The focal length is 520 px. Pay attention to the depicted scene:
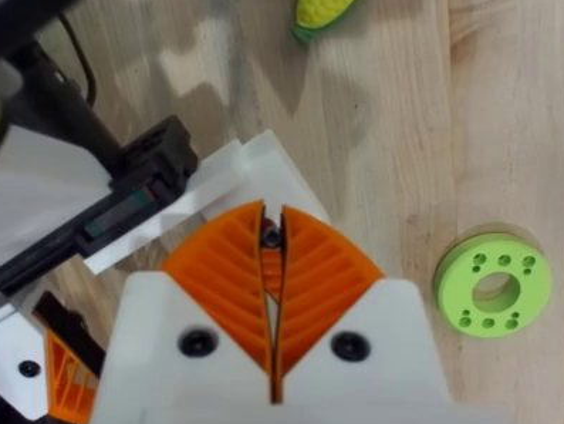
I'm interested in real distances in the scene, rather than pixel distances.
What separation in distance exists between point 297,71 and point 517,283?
24.1cm

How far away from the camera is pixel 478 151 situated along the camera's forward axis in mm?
395

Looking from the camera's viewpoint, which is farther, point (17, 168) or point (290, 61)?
point (290, 61)

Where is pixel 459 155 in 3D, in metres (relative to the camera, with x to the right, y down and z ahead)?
(0.133, -0.042, 0.395)

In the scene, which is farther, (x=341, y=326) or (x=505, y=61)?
(x=505, y=61)

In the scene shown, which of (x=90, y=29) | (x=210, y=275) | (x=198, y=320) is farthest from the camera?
(x=90, y=29)

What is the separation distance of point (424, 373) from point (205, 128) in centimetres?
28.0

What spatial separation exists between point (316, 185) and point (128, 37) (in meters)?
0.171

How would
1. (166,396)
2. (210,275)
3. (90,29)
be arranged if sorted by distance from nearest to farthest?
(166,396) → (210,275) → (90,29)

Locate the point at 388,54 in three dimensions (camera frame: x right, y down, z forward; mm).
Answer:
(74, -109, 364)

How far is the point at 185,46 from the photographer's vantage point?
35.4cm

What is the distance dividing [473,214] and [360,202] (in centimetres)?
9.1

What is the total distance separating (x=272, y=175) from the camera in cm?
20.7

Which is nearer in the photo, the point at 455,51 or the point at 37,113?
the point at 37,113

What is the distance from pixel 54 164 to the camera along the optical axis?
0.162 meters

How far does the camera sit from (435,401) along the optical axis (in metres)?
0.124

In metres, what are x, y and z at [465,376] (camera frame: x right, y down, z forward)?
(0.165, 0.149, 0.478)

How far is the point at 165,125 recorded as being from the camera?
0.222 meters

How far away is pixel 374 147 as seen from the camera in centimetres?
38.9

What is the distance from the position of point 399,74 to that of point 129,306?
28.4 centimetres

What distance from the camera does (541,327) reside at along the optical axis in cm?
46.1

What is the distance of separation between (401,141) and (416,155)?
0.017m

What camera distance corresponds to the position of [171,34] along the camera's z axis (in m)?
0.350
